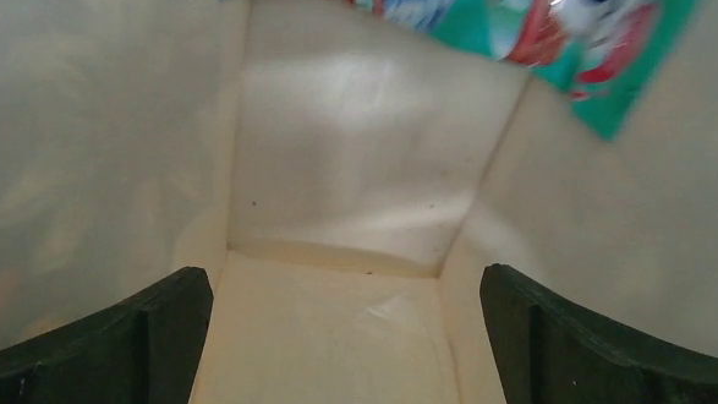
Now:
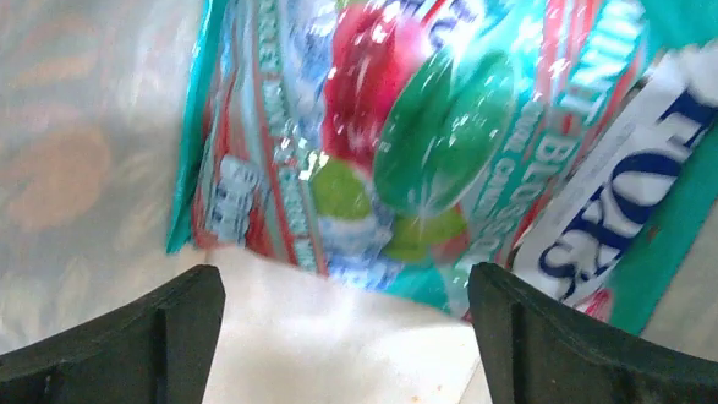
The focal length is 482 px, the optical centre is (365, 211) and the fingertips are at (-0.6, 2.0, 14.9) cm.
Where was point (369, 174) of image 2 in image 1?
out of view
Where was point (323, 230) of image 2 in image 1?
out of view
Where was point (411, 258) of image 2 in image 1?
out of view
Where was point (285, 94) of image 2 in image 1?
out of view
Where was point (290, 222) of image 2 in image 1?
out of view
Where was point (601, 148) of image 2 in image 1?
out of view
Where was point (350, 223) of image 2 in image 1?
out of view
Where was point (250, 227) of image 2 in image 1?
out of view
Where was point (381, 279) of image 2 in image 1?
[433, 14]
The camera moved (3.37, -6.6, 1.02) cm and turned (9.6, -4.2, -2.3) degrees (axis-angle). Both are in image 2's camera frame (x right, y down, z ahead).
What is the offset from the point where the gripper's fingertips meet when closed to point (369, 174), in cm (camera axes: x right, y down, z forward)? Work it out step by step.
Match in image 1: out of view, so can't triangulate
Depth ≈ 13.7 cm
Right of the camera = (x - centre x) · depth / focal length = (369 - 365) · 13.7 / 482 = 0.1 cm
Down from the camera = (y - centre y) · depth / focal length = (174 - 211) · 13.7 / 482 = -1.1 cm
From the fingertips = (right, down, depth) - fingertips = (0.1, -1.1, 13.7) - (-0.6, 2.0, 14.9) = (0.7, -3.1, -1.2) cm
Between the fingers? no
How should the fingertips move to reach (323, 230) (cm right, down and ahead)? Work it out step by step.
Match in image 1: out of view, so can't triangulate
Depth ≈ 14.8 cm
Right of the camera = (x - centre x) · depth / focal length = (323 - 365) · 14.8 / 482 = -1.3 cm
Down from the camera = (y - centre y) · depth / focal length = (230 - 211) · 14.8 / 482 = 0.6 cm
From the fingertips = (right, down, depth) - fingertips = (-1.3, 0.6, 14.8) - (-0.6, 2.0, 14.9) = (-0.7, -1.4, -0.1) cm
Between the fingers? maybe
